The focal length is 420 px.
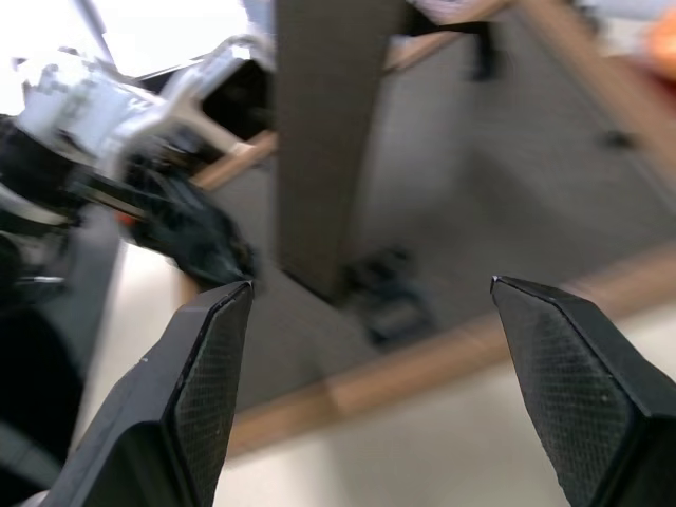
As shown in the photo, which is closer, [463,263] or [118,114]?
[463,263]

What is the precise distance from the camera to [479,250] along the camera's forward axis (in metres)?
0.132

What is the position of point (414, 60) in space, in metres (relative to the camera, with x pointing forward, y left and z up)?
(0.181, -0.036, 0.084)

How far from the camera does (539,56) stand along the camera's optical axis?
156 millimetres

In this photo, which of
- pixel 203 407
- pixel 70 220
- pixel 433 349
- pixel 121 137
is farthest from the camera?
pixel 70 220

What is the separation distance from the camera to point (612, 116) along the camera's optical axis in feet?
0.432

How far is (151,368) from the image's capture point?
6.7cm

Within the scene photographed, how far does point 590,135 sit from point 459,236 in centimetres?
5.2

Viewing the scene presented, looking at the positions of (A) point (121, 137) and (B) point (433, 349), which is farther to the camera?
(A) point (121, 137)

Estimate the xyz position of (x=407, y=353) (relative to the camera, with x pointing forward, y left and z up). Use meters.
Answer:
(0.129, -0.023, -0.031)

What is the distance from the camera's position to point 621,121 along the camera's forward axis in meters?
0.130

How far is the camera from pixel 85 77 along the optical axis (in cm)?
21.9

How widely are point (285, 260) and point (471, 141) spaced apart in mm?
82

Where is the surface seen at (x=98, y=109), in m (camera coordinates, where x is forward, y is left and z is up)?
(0.219, 0.124, 0.076)

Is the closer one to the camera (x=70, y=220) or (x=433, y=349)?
(x=433, y=349)

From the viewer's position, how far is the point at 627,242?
0.373 ft

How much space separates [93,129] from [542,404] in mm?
236

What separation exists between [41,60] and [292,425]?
232 mm

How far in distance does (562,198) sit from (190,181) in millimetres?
145

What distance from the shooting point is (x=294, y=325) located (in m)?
0.153

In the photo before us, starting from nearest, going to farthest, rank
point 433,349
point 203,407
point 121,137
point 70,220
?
point 203,407, point 433,349, point 121,137, point 70,220

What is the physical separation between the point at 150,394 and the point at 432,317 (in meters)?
0.090

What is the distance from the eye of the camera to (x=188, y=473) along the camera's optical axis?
2.42 inches
